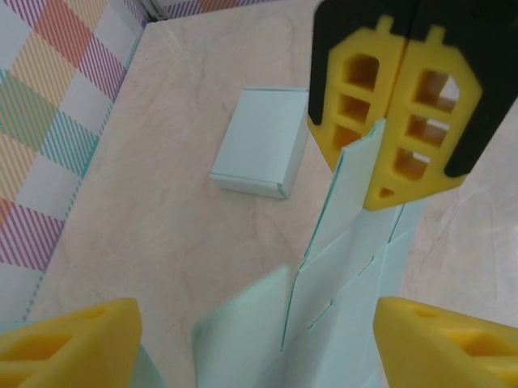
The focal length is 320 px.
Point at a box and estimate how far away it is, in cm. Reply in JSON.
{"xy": [260, 157], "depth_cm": 41.6}
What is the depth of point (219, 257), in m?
0.423
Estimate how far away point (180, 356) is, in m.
0.386
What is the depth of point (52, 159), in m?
0.534
